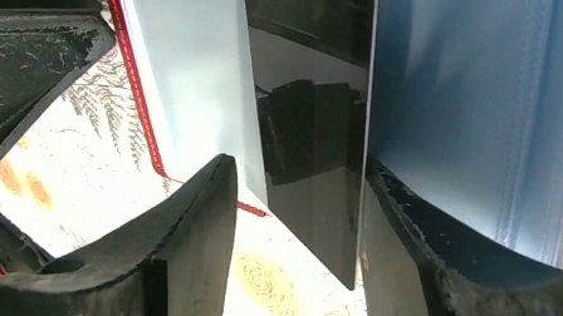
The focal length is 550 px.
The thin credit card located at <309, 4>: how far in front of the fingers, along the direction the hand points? 0.5 in
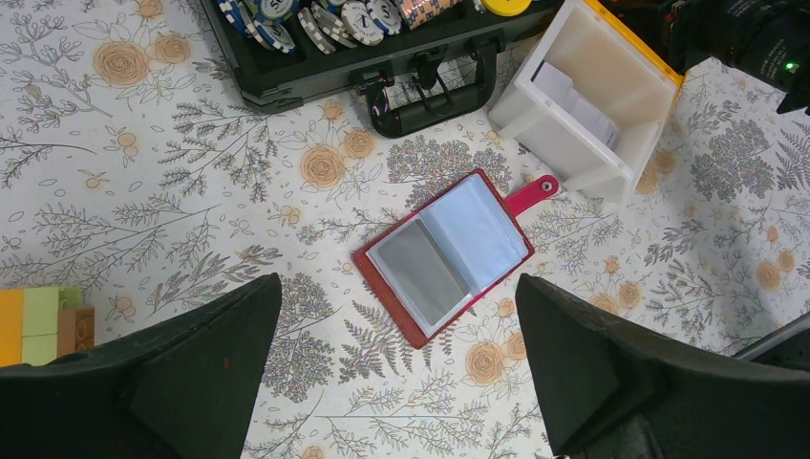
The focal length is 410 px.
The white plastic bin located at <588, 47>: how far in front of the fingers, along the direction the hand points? 12.8 in
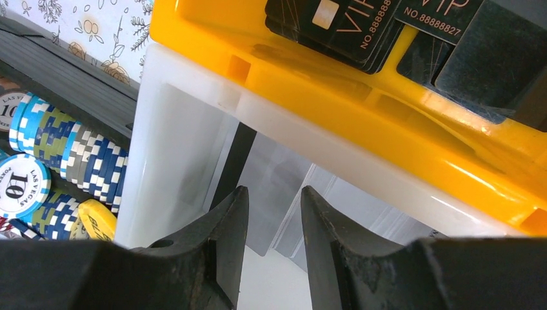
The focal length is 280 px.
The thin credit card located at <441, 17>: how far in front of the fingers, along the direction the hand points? 1.5 in
